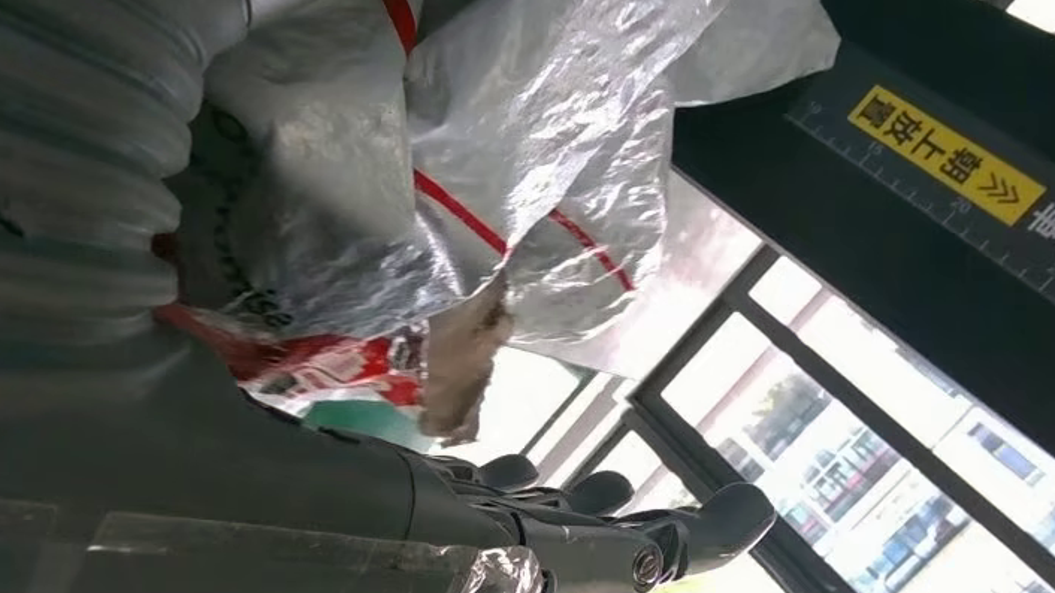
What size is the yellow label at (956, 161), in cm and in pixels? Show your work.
True size ≈ 8.6 cm
Opposite edges: (861, 101), (1029, 208)
Size in the image = √((1029 - 861)² + (208 - 101)²) = 199 px
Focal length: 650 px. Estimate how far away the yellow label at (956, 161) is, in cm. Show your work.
Distance from the camera = focal length · true size / size in the image = 650 · 8.6 / 199 = 28.1 cm
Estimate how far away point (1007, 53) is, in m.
0.271
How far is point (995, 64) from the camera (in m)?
0.273
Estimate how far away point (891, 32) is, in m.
0.294
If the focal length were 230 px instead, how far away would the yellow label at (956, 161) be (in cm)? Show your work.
Distance from the camera = focal length · true size / size in the image = 230 · 8.6 / 199 = 9.9 cm
